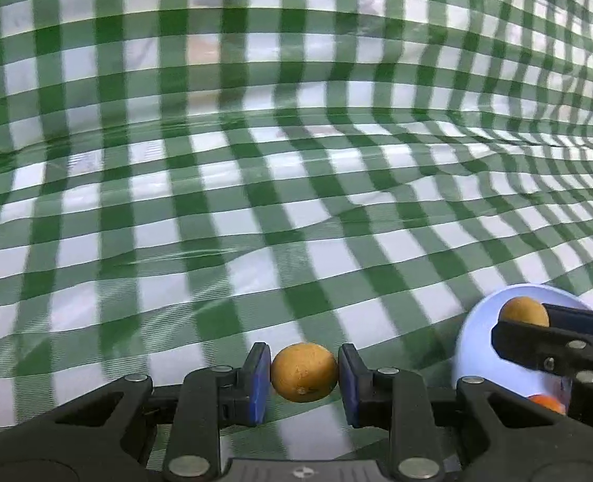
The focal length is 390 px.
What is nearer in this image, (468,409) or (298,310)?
(468,409)

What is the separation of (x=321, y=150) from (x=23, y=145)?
11.76 inches

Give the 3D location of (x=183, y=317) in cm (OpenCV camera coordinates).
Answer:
(-6.9, 4.6, 23.0)

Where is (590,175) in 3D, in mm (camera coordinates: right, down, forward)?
(472, -111, 491)

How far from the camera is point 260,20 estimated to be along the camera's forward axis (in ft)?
1.128

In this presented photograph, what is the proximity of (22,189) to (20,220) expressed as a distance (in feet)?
0.173

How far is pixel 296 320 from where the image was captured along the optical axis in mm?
242

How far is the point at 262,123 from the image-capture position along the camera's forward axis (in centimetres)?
39.9

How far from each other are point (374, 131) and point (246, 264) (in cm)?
24.3

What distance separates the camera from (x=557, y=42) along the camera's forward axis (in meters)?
0.466

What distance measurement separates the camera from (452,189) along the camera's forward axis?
366 millimetres

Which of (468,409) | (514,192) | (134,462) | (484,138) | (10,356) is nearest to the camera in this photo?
(134,462)

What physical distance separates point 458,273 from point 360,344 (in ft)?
0.360

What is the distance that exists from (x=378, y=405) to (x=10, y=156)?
0.394 metres

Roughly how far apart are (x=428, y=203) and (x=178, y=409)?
0.312 metres

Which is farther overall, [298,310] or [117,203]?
[117,203]

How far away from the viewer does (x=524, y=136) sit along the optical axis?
52.4 cm

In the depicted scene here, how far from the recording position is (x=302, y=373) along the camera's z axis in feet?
0.403

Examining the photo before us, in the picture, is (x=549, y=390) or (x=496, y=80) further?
(x=496, y=80)

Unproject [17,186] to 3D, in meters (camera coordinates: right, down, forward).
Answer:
(-0.263, -0.054, 0.296)

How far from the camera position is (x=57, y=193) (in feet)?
0.942

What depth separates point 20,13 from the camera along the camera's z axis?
239mm

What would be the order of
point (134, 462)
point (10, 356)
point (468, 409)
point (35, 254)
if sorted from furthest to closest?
1. point (35, 254)
2. point (10, 356)
3. point (468, 409)
4. point (134, 462)
